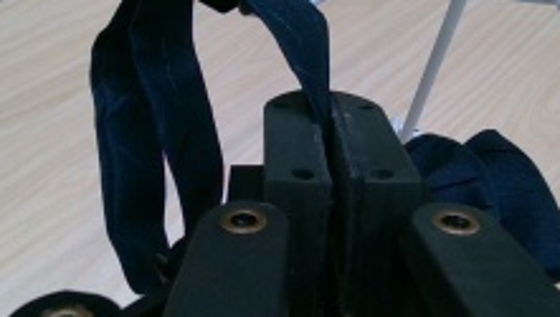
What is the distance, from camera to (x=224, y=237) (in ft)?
0.242

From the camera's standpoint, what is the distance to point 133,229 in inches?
5.53

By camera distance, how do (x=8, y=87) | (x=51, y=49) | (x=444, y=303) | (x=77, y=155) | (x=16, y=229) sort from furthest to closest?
(x=51, y=49) > (x=8, y=87) > (x=77, y=155) > (x=16, y=229) > (x=444, y=303)

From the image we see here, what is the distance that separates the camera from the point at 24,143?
0.336 meters

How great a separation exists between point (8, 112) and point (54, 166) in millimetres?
55

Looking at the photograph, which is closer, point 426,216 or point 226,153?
point 426,216

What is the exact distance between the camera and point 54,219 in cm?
30.8

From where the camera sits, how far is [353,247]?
85 millimetres

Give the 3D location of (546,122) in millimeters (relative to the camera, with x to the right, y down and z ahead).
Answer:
(188, -25, 386)

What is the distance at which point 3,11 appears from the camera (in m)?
0.401

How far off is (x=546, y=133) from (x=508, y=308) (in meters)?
0.359

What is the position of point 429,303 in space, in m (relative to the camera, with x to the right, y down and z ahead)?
(0.019, 0.018, 0.071)

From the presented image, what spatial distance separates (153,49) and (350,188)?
0.196 ft

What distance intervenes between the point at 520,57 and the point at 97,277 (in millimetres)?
345

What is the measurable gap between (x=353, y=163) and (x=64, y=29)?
0.365 m

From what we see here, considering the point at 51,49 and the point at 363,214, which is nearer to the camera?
the point at 363,214

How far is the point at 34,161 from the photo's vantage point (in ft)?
1.079

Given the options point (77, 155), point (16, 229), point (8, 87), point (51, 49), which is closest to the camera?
point (16, 229)

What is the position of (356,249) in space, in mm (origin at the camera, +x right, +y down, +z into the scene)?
(12, 14, 85)

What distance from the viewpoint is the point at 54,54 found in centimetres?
38.1

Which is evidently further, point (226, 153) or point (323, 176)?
point (226, 153)

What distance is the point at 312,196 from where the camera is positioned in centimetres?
8.5

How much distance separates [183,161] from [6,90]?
280mm
